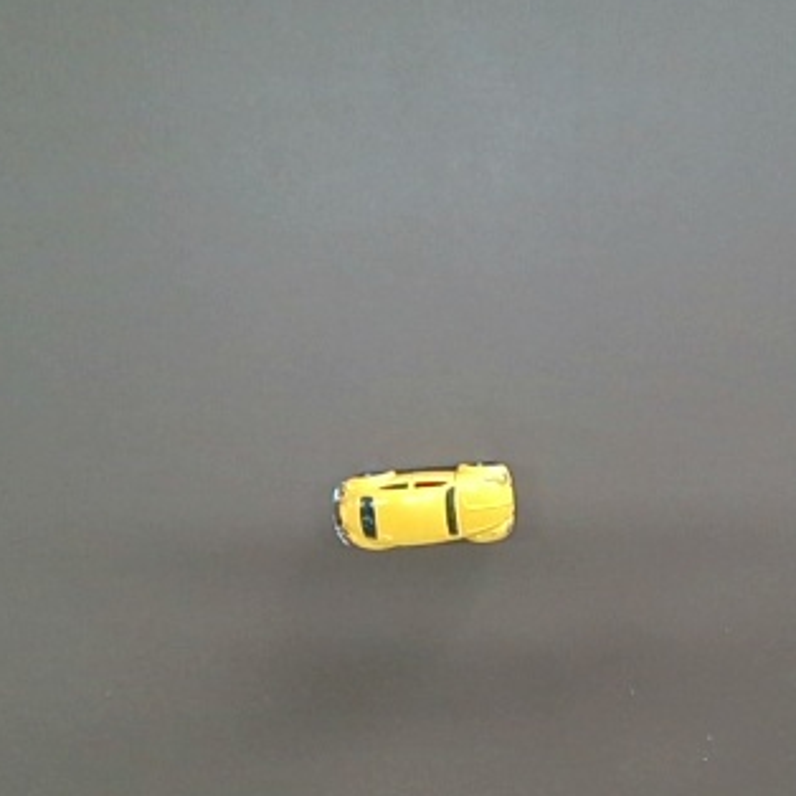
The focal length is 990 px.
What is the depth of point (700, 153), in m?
0.58
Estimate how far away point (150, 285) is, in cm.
58.9
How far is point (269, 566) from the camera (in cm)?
62.3
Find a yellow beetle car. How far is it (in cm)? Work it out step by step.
Position in the image: (399, 508)
Edges: (333, 512), (512, 500)
Apparent size = √((512 - 333)² + (512 - 500)²) = 179 px
Actual size ≈ 10.8 cm
Depth = focal length × actual size / apparent size = 990 × 10.8 / 179 = 59.7 cm
